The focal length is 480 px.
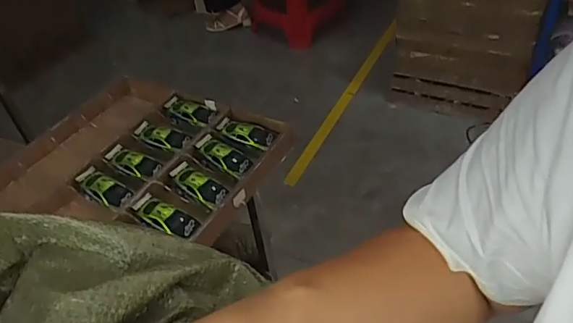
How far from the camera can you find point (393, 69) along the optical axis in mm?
1717

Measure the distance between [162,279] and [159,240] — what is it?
1.74 inches

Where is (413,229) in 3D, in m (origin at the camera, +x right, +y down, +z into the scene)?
(0.095, 0.051, 0.357)

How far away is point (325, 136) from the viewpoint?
1.722 meters

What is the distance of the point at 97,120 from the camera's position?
1009 millimetres

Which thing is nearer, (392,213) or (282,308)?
(282,308)

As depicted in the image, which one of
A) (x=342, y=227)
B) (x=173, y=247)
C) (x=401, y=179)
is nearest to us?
(x=173, y=247)

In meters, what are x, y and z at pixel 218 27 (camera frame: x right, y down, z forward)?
(-0.288, -0.571, 2.034)

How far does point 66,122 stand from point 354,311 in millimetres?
820

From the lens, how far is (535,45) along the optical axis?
1.412m

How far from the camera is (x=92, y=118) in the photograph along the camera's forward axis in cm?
100.8

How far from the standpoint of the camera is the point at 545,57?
1.421 m

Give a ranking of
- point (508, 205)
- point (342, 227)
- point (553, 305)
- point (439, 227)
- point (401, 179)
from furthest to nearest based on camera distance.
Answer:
point (401, 179) → point (342, 227) → point (439, 227) → point (508, 205) → point (553, 305)

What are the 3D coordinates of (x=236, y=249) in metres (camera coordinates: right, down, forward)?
(-0.117, 0.204, 1.108)

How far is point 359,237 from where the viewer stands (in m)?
1.540

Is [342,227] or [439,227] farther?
[342,227]

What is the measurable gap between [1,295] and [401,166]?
4.964 feet

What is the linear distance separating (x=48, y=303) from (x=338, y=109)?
1577 mm

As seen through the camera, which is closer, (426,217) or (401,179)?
(426,217)

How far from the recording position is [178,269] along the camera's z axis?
1.090 feet

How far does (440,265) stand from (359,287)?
7.2 cm

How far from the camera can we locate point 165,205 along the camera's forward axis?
799mm

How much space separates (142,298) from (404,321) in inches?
6.95
